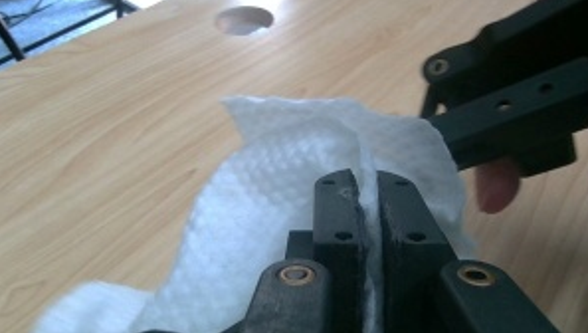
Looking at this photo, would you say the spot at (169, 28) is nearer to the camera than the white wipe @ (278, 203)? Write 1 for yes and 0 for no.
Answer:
0
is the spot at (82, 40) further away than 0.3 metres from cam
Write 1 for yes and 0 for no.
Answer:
1
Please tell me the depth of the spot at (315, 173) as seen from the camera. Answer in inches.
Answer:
~3.8 inches
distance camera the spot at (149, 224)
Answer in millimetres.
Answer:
~224 millimetres
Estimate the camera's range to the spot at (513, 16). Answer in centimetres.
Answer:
~11.3 centimetres
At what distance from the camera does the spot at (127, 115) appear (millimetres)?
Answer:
~288 millimetres
